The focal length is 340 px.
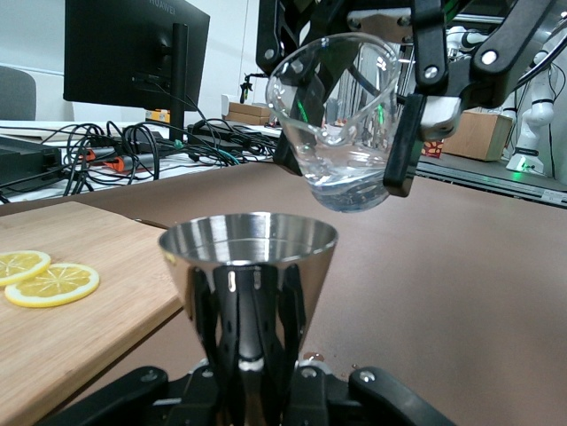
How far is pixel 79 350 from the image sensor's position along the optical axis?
20.5 cm

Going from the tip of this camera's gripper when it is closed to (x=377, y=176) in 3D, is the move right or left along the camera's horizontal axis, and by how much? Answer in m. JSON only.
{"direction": "right", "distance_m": 0.061}

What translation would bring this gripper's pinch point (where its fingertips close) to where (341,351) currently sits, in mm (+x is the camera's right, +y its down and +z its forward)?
(53, 42, 103)

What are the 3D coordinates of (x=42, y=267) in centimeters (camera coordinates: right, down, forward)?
(-19.2, 4.0, 26.7)

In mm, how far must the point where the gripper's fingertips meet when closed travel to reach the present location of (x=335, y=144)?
112

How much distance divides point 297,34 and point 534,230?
0.773m

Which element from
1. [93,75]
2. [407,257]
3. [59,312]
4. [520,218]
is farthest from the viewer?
[520,218]

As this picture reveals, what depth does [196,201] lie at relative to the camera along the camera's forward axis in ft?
1.836

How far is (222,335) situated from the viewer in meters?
0.088

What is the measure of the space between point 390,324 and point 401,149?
206mm

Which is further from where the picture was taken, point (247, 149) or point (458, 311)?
point (247, 149)

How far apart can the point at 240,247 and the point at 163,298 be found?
0.168 m

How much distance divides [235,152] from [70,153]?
1.657 ft

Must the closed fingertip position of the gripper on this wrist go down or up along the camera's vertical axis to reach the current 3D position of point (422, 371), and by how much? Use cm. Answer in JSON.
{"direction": "down", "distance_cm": 5.5}

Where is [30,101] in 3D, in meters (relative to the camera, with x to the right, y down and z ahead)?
(-1.301, -0.585, 1.726)

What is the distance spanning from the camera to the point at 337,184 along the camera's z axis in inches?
7.69

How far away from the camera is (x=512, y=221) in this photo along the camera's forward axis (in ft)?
2.595

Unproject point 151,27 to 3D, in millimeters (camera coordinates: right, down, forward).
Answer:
(-352, -489, 881)

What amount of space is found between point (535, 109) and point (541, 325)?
7.459 ft

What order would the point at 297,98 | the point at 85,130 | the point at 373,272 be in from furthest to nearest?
the point at 85,130 > the point at 373,272 > the point at 297,98

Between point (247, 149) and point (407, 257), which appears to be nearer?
point (407, 257)

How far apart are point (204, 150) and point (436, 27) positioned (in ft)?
2.696

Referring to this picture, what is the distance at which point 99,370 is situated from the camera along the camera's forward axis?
0.209m

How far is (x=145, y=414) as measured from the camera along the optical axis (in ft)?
0.346

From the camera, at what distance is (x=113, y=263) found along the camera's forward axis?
0.303 m

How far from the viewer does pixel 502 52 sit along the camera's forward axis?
0.483ft

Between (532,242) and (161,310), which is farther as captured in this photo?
(532,242)
